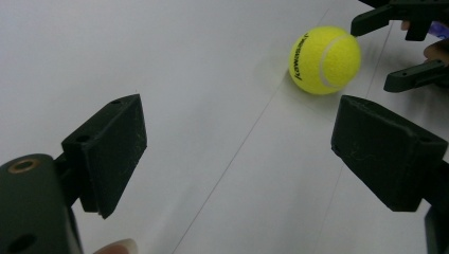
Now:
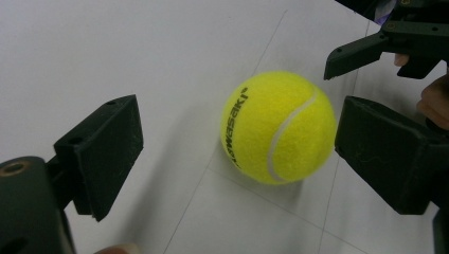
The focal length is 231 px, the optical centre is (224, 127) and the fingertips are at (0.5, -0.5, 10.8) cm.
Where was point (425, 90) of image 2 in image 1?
[426, 50]
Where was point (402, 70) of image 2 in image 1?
[408, 35]
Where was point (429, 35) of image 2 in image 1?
[420, 4]
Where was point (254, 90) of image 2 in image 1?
[312, 33]
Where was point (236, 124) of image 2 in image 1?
[301, 50]
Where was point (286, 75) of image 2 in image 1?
[330, 27]
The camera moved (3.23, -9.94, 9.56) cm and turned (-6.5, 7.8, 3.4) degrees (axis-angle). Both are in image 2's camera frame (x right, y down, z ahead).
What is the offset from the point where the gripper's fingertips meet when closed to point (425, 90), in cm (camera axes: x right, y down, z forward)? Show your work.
In image 1: (426, 50)
Lens distortion: small
Without the rotation = (426, 50) rotated by (6.5, -7.8, -3.4) degrees = (378, 19)
Shift in y = 19 - 90 = -71 px
Pixels from centre = 19 - 127 = -108 px
Depth = (focal length * move down - pixels from centre * move ahead) / shift = (231 * (-9.94) - (-108) * 9.56) / (-71) = (-2296.14 - (-1032.48)) / (-71) = -1263.66 / (-71) = 17.8 cm
Right of the camera: about 15.7 cm
Down from the camera: about -2.9 cm
From the fingertips = (right, down, depth) - fingertips = (15.7, -2.9, 17.8) - (0.5, -0.5, 10.8) = (15.2, -2.4, 7.0) cm
Would closing now pinch that exact spot? no
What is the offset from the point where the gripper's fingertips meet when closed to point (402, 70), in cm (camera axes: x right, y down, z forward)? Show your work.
In image 1: (408, 35)
Lens distortion: small
Without the rotation = (408, 35) rotated by (6.5, -7.8, -3.4) degrees = (363, 4)
Shift in y = 4 - 70 = -66 px
Pixels from centre = 4 - 127 = -123 px
Depth = (focal length * move down - pixels from centre * move ahead) / shift = (231 * (-9.94) - (-123) * 9.56) / (-66) = (-2296.14 - (-1175.88)) / (-66) = -1120.26 / (-66) = 17.0 cm
Right of the camera: about 13.3 cm
Down from the camera: about -4.2 cm
From the fingertips = (right, down, depth) - fingertips = (13.3, -4.2, 17.0) - (0.5, -0.5, 10.8) = (12.8, -3.7, 6.2) cm
Would closing now pinch that exact spot? no
